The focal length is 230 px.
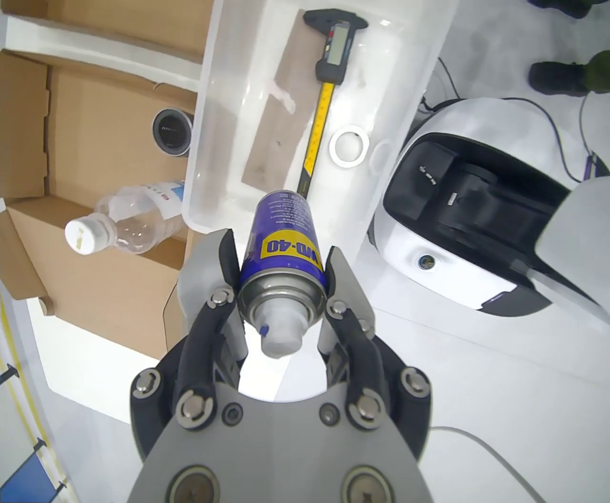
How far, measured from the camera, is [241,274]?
0.114 m

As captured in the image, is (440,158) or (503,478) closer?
(440,158)

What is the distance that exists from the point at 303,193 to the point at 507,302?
85.4 centimetres

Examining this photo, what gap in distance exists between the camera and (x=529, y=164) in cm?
57.7

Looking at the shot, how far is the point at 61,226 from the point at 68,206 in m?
0.061

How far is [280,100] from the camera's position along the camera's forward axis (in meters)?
0.285

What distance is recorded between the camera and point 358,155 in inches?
11.69

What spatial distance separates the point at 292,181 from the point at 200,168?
0.126m

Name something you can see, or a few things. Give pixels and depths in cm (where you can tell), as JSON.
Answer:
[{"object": "flat brown sheet", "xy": [271, 134], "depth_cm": 30.0}, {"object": "white cap", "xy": [88, 236], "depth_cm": 17.4}, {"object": "white ring", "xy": [351, 145]}, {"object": "clear plastic tub", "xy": [205, 118]}, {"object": "black round cylinder", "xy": [172, 132], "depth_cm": 25.3}]

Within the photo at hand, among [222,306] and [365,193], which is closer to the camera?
[222,306]

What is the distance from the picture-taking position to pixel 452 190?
729 mm

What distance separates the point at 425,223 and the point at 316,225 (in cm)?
61.1

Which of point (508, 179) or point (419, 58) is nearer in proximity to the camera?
point (419, 58)

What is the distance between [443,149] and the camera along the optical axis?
703 millimetres

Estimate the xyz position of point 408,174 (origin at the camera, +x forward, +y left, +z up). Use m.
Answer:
(0.740, -0.394, 0.261)

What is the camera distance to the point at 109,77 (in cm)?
28.1

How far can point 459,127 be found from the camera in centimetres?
61.2

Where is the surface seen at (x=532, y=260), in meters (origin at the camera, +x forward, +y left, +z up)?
(0.610, -0.701, -0.020)
